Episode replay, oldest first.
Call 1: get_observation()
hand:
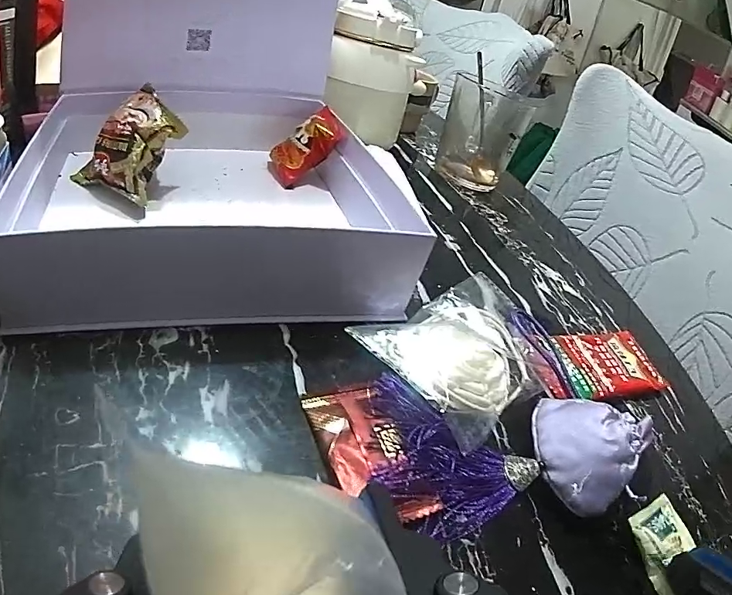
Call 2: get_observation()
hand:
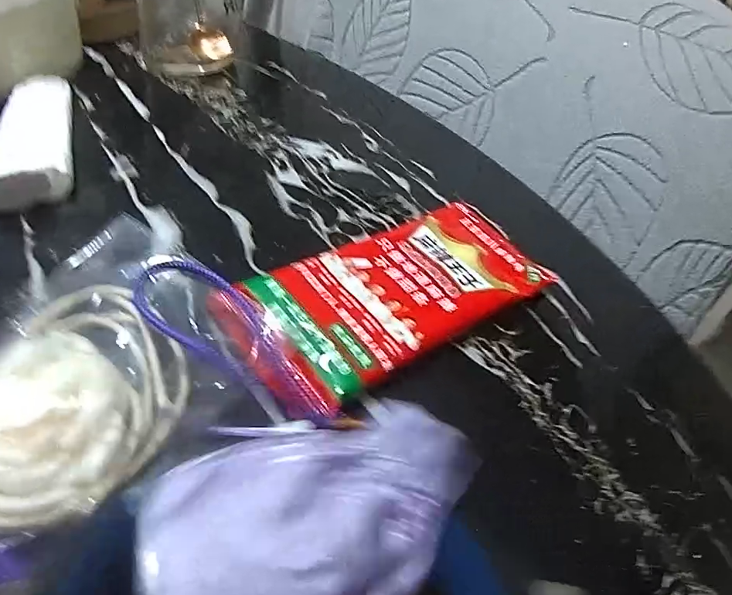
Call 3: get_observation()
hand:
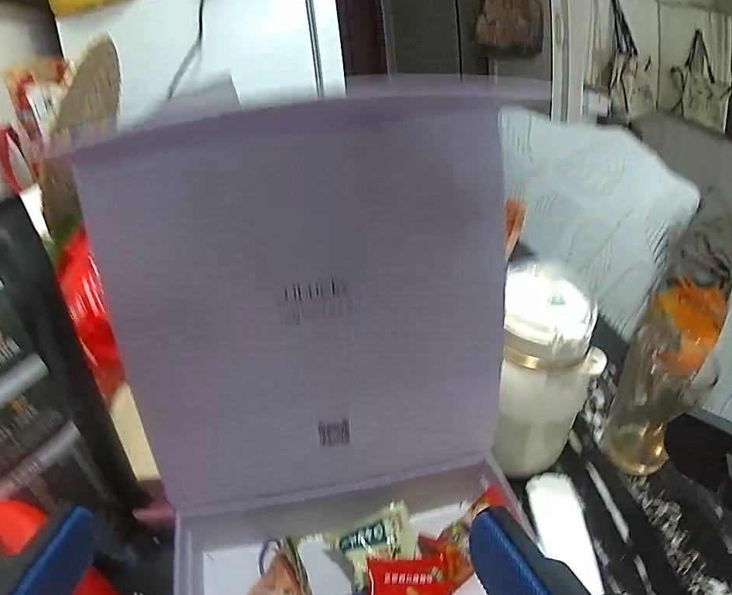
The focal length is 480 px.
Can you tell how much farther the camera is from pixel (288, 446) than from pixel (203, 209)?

about 52 mm

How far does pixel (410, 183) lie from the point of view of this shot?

about 241 mm

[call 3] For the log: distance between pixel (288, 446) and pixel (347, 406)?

about 43 mm

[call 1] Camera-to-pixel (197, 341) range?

about 218 mm

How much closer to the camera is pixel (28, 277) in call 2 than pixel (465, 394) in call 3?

140 mm

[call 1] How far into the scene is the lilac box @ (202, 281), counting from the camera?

about 211 mm

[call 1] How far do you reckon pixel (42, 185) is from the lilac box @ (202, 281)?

about 153 mm

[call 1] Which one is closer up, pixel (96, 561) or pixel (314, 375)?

pixel (96, 561)

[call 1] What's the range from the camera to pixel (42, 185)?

about 250 mm

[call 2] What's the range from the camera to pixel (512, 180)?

about 277 mm

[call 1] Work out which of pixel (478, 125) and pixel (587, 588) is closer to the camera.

pixel (587, 588)

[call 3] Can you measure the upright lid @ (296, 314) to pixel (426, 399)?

about 98 mm

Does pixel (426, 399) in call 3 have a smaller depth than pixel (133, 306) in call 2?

no

